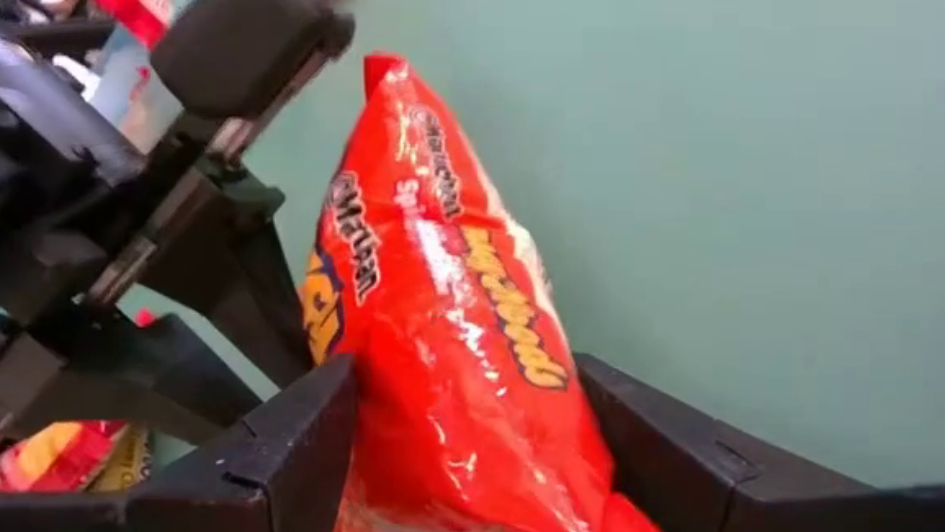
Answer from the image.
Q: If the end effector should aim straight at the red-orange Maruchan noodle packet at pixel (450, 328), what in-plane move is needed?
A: Left by 6mm, then up by 15mm.
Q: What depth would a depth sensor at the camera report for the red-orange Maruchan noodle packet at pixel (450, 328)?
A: 97mm.
